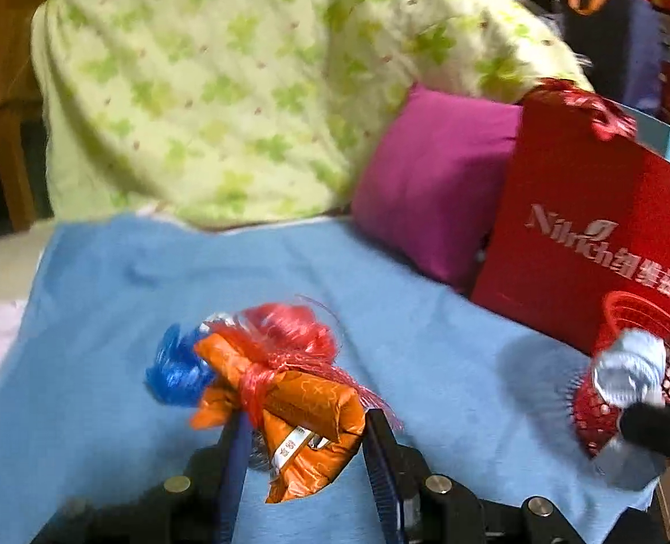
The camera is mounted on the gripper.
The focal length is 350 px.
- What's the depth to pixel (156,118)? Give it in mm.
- About 802 millimeters
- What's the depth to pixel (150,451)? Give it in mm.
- About 274 millimeters
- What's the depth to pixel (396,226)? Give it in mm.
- About 630 millimeters
